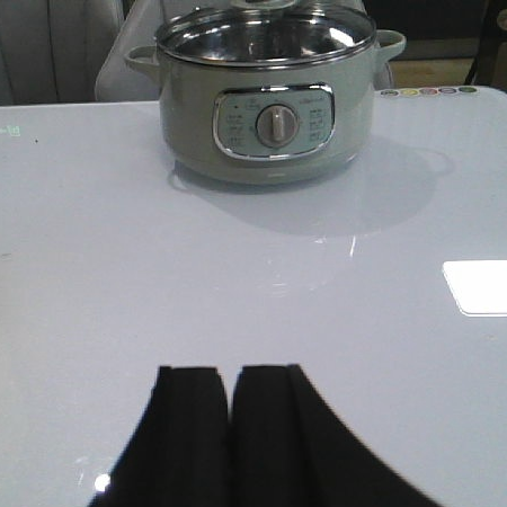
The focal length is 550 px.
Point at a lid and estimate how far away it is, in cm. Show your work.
Location: (301, 28)
Edges: (157, 43), (375, 30)
Size in pixels = √((375 − 157)² + (43 − 30)²) = 218 px
Physical size ≈ 23.1 cm
Depth = focal length × physical size ÷ size in pixels = 550 × 23.1 ÷ 218 = 58.3 cm
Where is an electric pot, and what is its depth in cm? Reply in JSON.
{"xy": [266, 89], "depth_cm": 52.4}
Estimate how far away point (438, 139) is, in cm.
69.4
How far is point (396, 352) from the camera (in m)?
0.401
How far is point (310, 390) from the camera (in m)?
0.110
